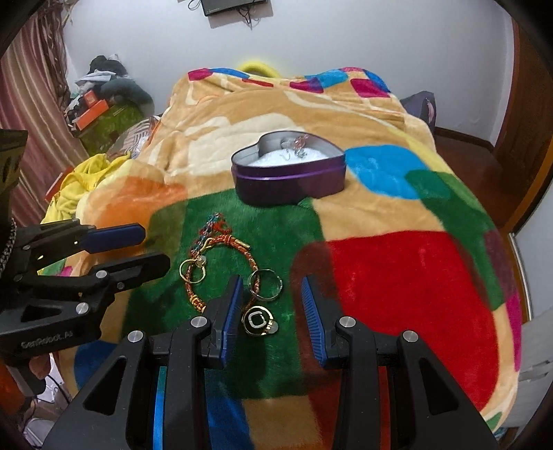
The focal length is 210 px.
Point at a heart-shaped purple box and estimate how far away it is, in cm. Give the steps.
Pixel: (273, 185)
Opposite edges: (231, 171), (345, 163)
Apparent span = sqrt((345 - 231)^2 + (171 - 163)^2) = 114 px
Actual span ≈ 9.7 cm
Distance = focal length * actual span / apparent span = 210 * 9.7 / 114 = 17.9 cm
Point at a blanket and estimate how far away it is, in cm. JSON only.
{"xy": [406, 247], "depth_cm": 12.6}
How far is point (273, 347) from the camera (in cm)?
10.6
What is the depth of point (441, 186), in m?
0.172
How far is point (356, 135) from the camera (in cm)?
24.3
